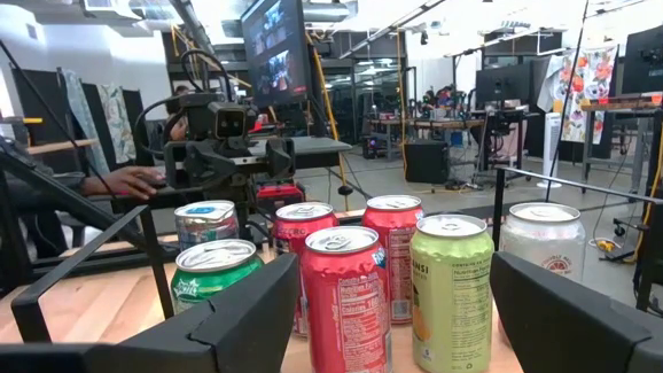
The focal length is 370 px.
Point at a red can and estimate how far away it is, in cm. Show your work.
Pixel: (342, 309)
Opposite edges: (309, 316), (388, 310)
Apparent size = √((388 − 309)² + (316 − 310)²) = 79 px
Actual size ≈ 5.8 cm
Distance from the camera = focal length × actual size ÷ apparent size = 370 × 5.8 ÷ 79 = 27.2 cm
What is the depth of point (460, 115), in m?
4.893
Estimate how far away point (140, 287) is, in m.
0.598
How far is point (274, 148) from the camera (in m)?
0.537
